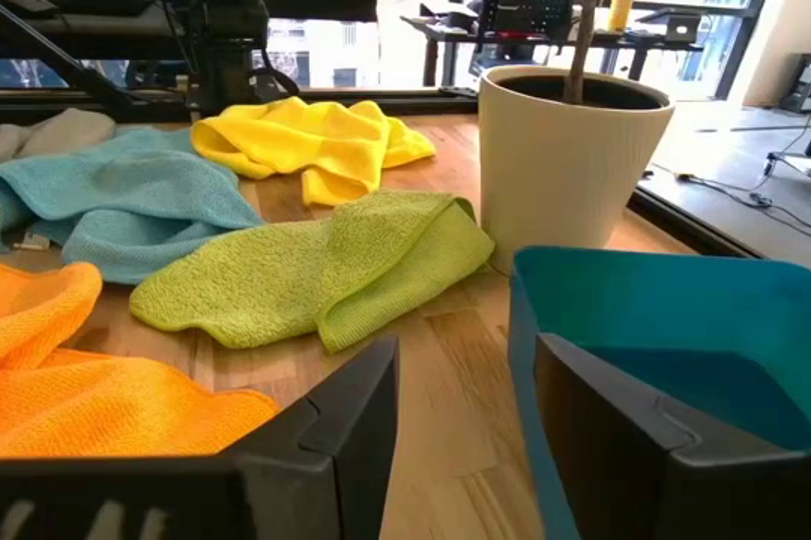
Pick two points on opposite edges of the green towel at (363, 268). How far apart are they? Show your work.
Physical size ≈ 22.7 cm
Opposite edges: (157, 327), (485, 234)
Apparent size = sqrt((485 - 157)^2 + (327 - 234)^2) = 341 px
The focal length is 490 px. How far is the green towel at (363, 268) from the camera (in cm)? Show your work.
Distance = focal length * physical size / apparent size = 490 * 22.7 / 341 = 32.6 cm
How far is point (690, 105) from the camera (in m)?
4.79
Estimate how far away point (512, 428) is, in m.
0.26
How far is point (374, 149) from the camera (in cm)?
53.2
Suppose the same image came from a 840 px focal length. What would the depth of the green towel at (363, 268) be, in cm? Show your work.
Distance = focal length * physical size / apparent size = 840 * 22.7 / 341 = 55.9 cm
